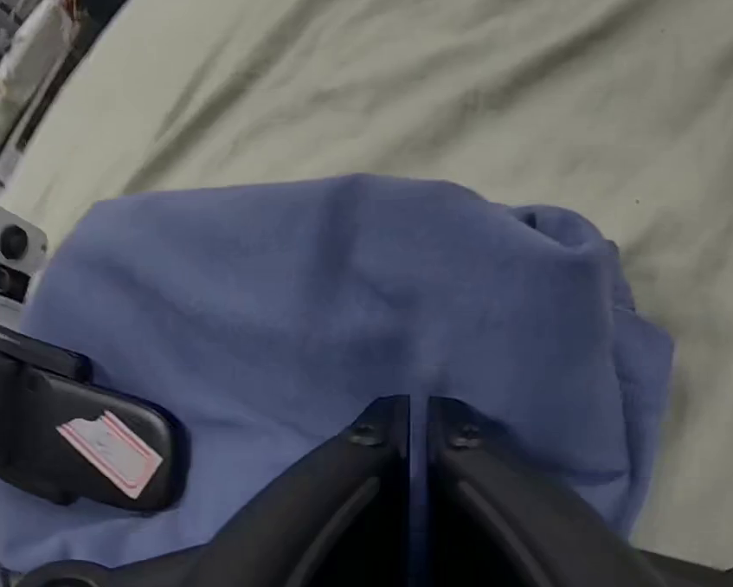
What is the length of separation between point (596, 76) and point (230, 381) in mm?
152

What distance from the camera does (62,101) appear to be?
0.710 metres

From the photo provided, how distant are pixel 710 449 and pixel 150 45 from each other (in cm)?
61.0

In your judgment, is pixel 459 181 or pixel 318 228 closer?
pixel 318 228

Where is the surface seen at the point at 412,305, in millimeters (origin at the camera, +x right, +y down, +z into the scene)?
(10, 3, 109)

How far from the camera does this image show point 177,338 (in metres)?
0.135

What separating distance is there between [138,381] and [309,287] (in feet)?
0.245

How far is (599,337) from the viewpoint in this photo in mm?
91

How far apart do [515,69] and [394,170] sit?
6.1 cm

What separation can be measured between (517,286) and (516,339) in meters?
0.011

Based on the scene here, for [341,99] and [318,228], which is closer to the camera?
[318,228]

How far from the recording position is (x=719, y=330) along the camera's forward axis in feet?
0.336

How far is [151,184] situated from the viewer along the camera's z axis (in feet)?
1.008

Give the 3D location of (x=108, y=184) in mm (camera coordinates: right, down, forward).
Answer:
(-212, -79, 362)

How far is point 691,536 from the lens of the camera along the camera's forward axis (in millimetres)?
91

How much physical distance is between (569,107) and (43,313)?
0.674 ft

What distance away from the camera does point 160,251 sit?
5.55 inches

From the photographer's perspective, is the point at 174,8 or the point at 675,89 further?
the point at 174,8

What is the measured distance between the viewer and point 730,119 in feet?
0.371

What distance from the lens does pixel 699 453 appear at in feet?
0.317

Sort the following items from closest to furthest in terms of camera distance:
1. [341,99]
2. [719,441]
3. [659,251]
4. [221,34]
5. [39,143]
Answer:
1. [719,441]
2. [659,251]
3. [341,99]
4. [221,34]
5. [39,143]

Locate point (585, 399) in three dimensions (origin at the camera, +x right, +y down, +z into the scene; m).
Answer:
(0.043, 0.022, 0.091)

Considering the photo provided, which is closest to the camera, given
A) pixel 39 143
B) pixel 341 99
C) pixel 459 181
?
pixel 459 181
